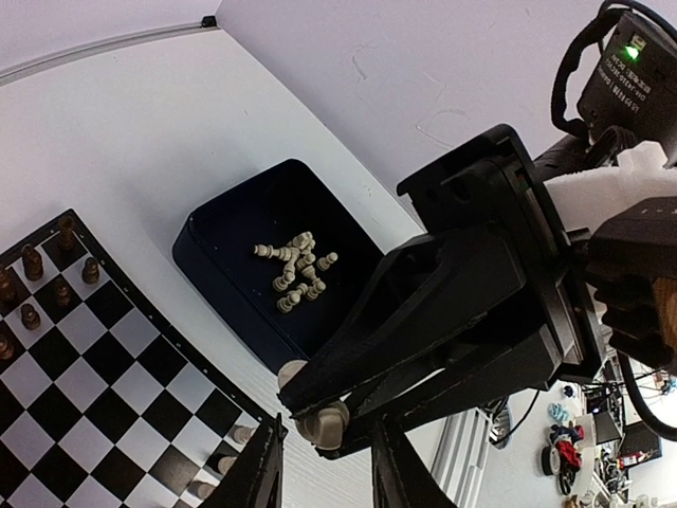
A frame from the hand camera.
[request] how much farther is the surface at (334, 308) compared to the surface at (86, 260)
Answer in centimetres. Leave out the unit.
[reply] 18.5
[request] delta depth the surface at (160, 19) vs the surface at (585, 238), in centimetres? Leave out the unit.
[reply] 38.6
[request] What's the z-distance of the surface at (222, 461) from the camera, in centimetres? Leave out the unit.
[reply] 24.6
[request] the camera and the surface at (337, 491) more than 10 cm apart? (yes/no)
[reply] Yes.
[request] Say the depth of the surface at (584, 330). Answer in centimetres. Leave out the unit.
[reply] 10.7
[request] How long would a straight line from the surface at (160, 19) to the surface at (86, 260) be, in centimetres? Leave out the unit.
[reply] 48.1
